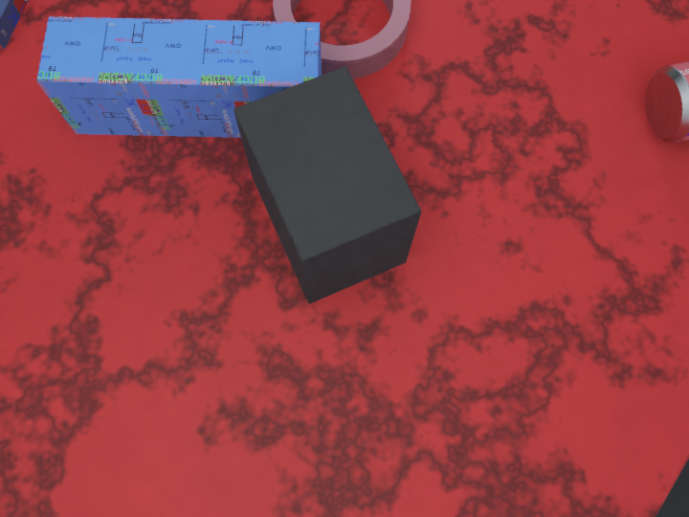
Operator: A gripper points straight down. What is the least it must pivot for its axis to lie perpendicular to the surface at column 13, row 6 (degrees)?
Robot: 90 degrees
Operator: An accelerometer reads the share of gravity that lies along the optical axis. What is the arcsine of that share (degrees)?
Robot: 71 degrees
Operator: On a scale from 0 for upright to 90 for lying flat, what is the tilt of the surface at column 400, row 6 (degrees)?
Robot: 90 degrees
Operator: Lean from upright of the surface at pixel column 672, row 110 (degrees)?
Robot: 0 degrees
